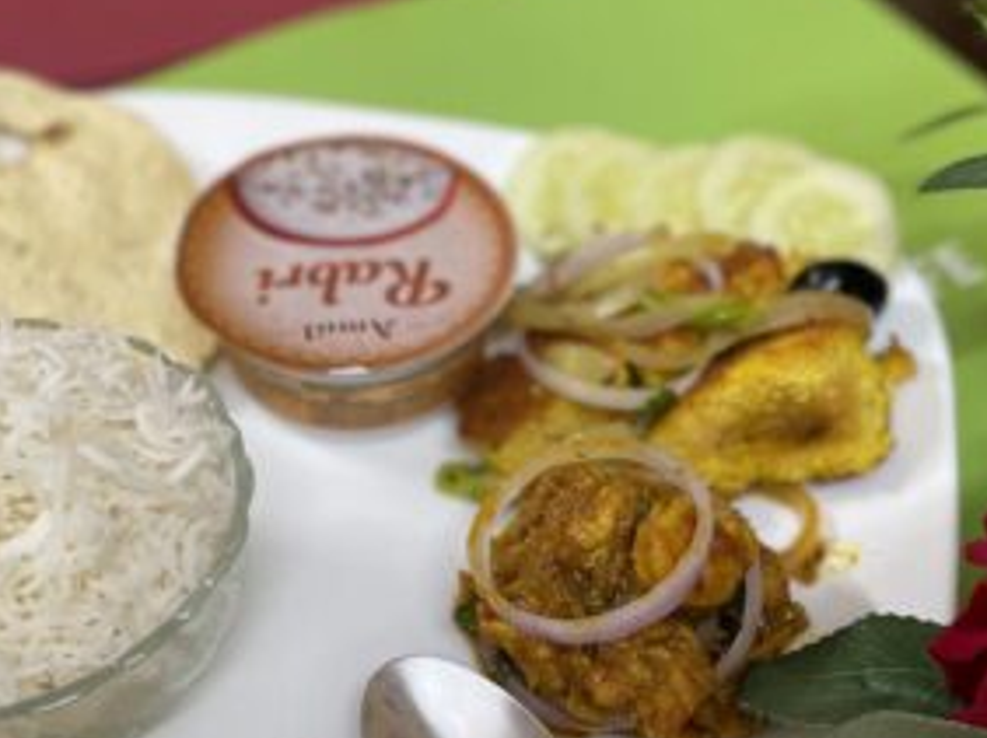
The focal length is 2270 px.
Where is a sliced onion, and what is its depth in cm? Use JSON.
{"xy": [624, 613], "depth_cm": 46.5}
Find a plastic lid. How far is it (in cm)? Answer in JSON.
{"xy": [348, 257], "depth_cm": 55.7}
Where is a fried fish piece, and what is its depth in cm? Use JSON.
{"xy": [789, 410], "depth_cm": 52.3}
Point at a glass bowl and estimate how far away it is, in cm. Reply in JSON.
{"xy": [40, 715], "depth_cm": 45.7}
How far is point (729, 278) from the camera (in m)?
0.552
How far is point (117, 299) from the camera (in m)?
0.577
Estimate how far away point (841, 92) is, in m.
0.640
